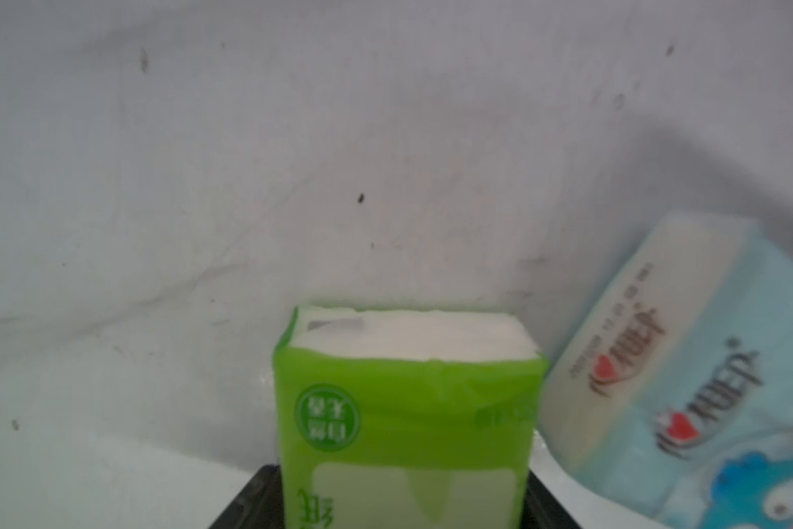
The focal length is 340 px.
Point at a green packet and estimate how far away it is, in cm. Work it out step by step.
Position in the image: (425, 488)
Endpoints: (280, 446), (530, 446)
Span in pixels = 530 - 280 = 250 px
True span ~ 4.8 cm
Depth = focal length * true span / span in pixels = 340 * 4.8 / 250 = 6.5 cm
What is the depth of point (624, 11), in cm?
6.2
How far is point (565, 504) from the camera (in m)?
0.10
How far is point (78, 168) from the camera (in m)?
0.07
